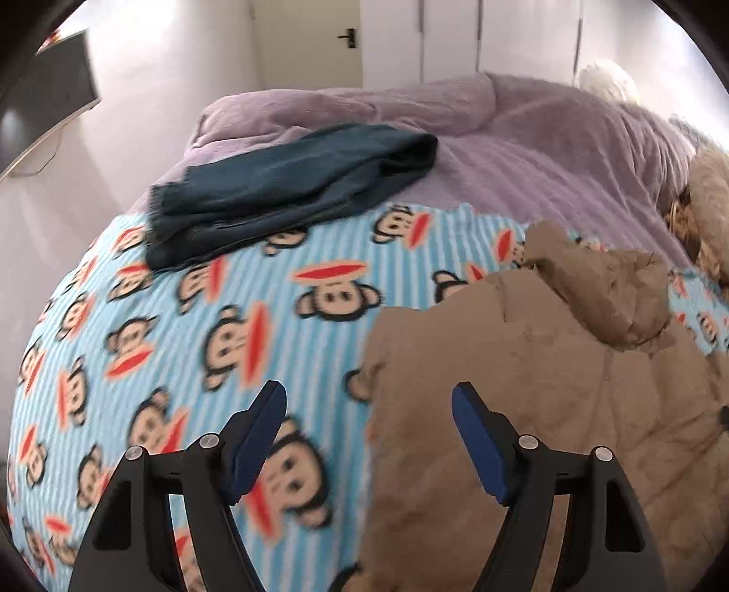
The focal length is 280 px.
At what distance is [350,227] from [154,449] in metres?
0.306

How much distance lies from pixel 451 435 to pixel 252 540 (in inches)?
5.94

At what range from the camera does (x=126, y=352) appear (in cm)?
21.1

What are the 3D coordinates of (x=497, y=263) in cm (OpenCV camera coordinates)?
(14.3, -5.1, 27.9)

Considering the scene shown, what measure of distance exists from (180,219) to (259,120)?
1.333ft

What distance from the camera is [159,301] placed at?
0.823 ft

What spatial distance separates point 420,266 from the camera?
0.275 meters

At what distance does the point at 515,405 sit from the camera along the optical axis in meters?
0.148

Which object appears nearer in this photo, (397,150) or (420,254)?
(420,254)

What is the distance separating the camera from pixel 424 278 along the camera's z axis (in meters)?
0.266

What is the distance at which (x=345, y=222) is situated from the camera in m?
0.324

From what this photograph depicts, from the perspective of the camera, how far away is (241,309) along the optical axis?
0.793 feet

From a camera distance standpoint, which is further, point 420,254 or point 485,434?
point 420,254

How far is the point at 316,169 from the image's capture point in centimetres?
35.2

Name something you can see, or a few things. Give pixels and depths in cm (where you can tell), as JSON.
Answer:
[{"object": "dark screen", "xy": [59, 87]}, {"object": "folded dark teal garment", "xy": [292, 191], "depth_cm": 32.5}, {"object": "blue monkey-print blanket", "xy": [205, 328], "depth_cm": 23.1}, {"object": "lilac fleece cover", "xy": [524, 137], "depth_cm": 53.7}]

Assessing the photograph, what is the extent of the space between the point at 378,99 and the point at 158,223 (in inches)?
22.75

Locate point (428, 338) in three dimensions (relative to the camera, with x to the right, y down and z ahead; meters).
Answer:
(0.039, 0.017, 0.172)

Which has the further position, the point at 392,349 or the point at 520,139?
the point at 520,139
